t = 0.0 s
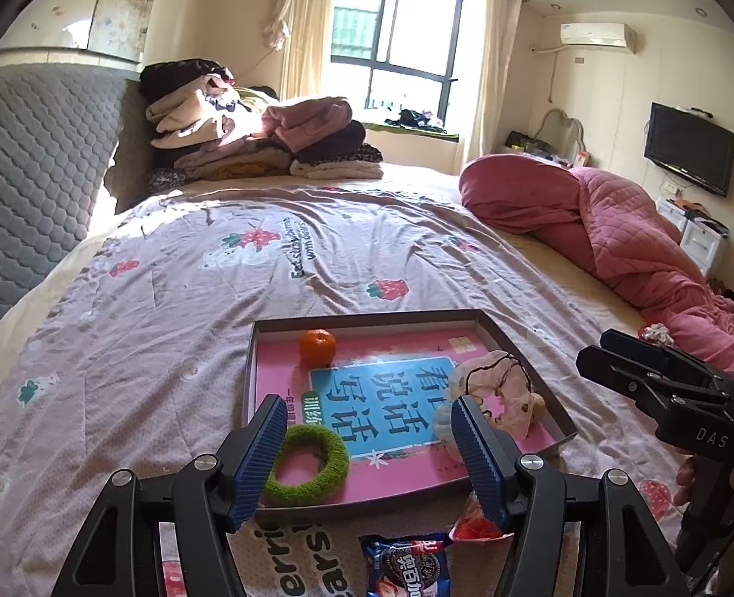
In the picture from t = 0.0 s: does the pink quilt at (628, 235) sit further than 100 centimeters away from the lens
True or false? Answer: false
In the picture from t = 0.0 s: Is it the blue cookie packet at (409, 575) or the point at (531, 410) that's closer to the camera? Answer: the blue cookie packet at (409, 575)
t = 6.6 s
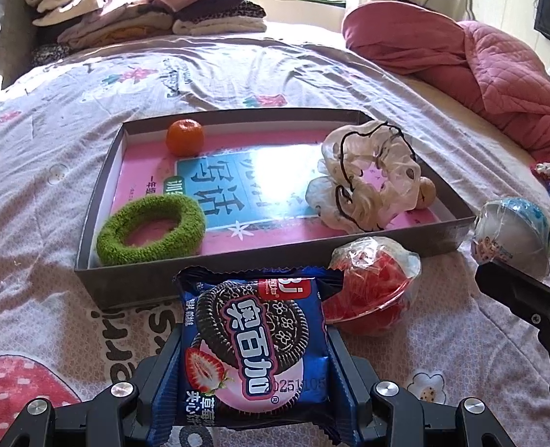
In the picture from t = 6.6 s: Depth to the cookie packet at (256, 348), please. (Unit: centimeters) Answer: 9.4 centimeters
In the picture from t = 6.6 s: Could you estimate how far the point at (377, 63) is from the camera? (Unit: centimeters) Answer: 77.6 centimeters
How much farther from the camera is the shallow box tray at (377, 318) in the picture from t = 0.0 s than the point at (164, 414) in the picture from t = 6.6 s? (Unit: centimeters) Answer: 31.6 centimeters
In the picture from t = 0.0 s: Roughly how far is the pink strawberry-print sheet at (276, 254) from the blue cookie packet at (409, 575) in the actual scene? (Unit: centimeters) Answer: 50.9 centimeters
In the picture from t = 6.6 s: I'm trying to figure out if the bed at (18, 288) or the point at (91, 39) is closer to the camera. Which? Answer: the bed at (18, 288)
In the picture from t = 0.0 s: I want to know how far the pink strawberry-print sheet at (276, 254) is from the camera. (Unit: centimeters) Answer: 53.6 centimeters
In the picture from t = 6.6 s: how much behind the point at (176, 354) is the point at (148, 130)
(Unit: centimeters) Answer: 22.7 centimeters
